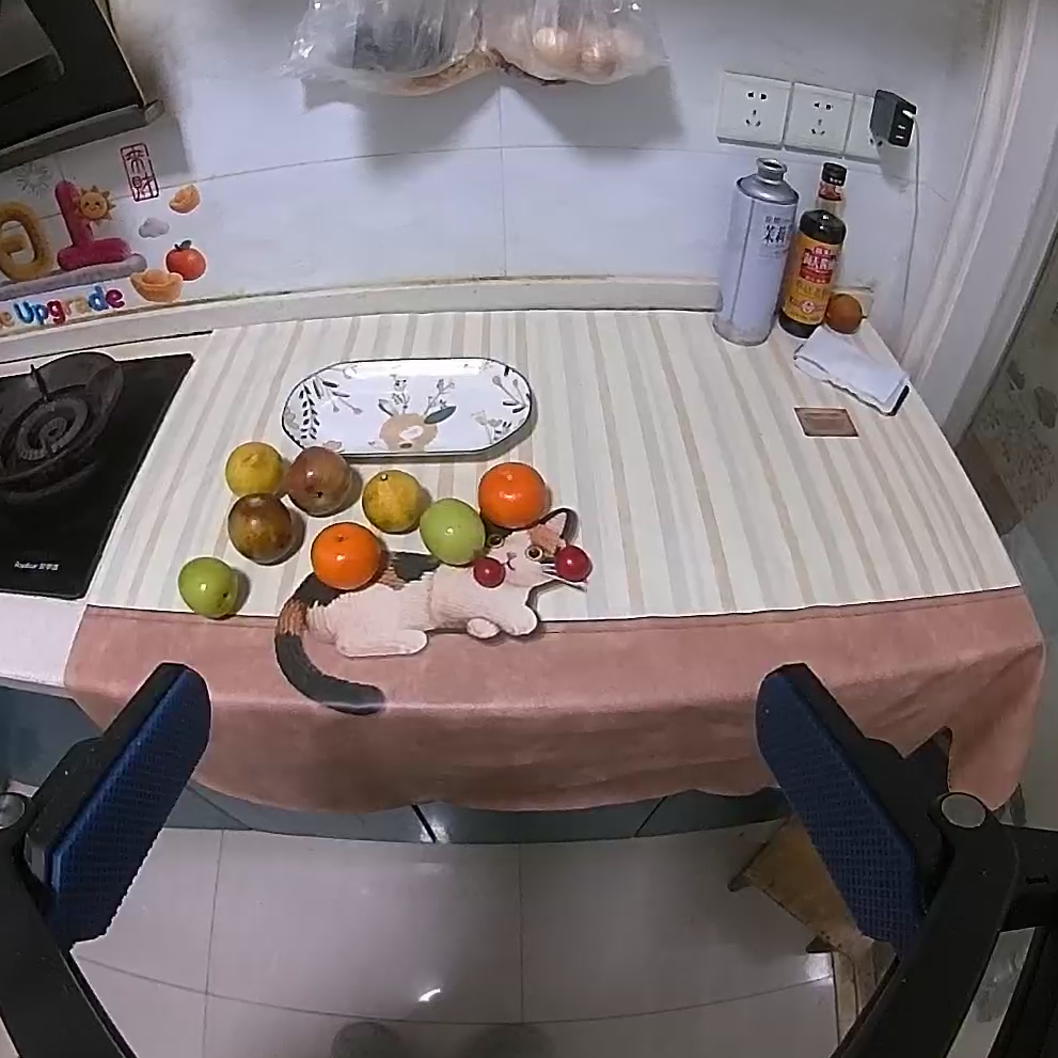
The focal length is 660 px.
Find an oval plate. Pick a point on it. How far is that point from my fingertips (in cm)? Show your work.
Where the fingertips would meet: pixel (487, 663), depth ≈ 12.9 cm
Oval plate: pixel (412, 407), depth ≈ 75.4 cm
Forward = object depth - fingertip depth = 75.4 - 12.9 = 62.5 cm
Right of the fingertips ≈ -8.0 cm
Down from the fingertips ≈ -12.1 cm
Total distance = √(forward² + right² + down²) = √(62.5² + (-8.0)² + (-12.1)²) = 64.2 cm
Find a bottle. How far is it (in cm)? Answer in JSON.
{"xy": [762, 215], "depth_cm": 68.7}
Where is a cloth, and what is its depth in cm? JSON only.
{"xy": [839, 359], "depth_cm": 77.0}
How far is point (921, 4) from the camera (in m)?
0.509
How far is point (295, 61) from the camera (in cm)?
51.9
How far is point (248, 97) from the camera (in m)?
0.663
